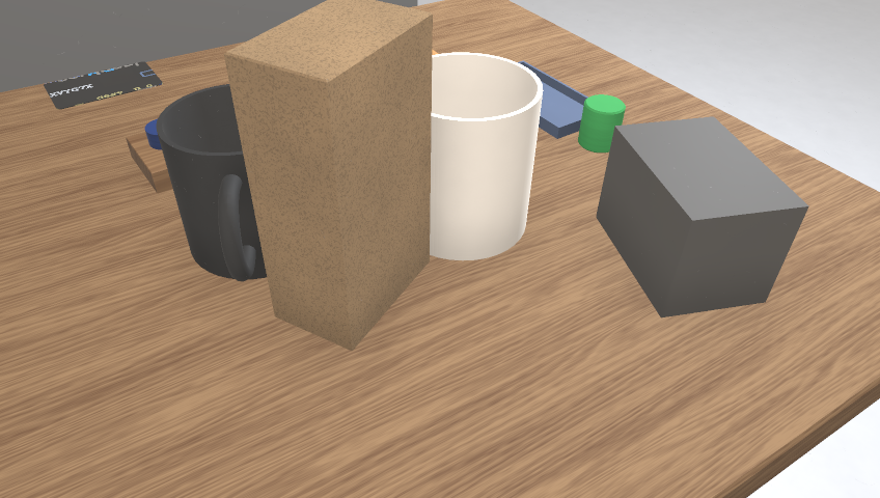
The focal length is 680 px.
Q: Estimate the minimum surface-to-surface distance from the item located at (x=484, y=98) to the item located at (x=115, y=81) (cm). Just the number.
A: 23.9
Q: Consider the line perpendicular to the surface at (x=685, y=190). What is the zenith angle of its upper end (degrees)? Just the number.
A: 0
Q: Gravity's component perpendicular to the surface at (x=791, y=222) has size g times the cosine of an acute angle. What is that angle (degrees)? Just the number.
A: 90
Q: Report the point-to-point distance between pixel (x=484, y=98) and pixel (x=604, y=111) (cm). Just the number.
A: 10.9
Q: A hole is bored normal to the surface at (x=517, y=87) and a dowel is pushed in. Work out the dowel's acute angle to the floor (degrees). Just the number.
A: 0
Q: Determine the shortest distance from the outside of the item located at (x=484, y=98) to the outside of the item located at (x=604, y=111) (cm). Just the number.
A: 8.8
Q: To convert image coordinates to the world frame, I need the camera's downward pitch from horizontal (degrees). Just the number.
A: 40
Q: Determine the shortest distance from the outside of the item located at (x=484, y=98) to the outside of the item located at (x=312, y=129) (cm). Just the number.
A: 0.6
